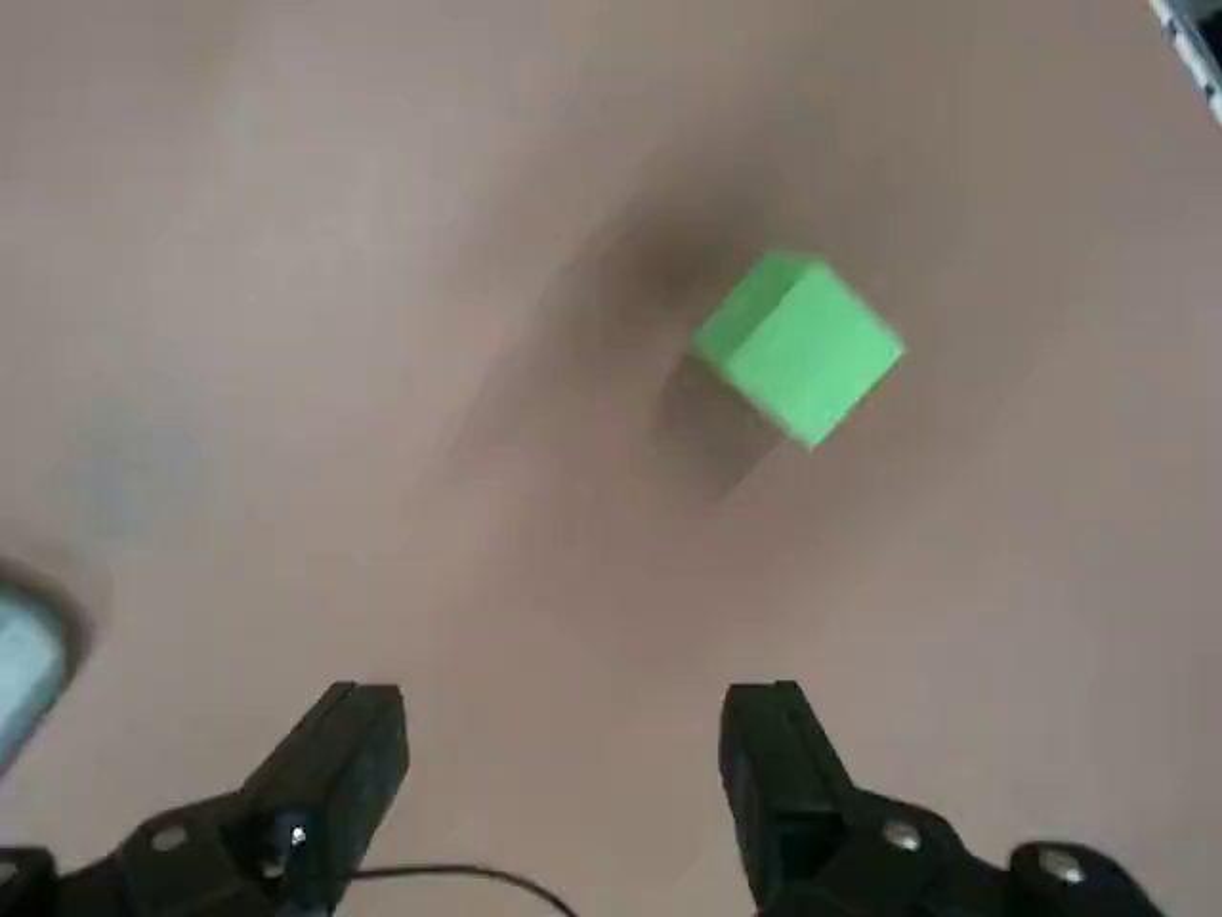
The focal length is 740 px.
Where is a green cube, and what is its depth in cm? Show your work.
Location: (797, 348)
Endpoints: (737, 287), (859, 400)
Apparent span = sqrt((859 - 737)^2 + (400 - 287)^2) = 166 px
True span: about 7.8 cm
Distance = focal length * true span / apparent span = 740 * 7.8 / 166 = 34.8 cm
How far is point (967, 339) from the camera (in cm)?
38.8
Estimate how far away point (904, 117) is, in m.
0.344
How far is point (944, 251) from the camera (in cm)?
36.9
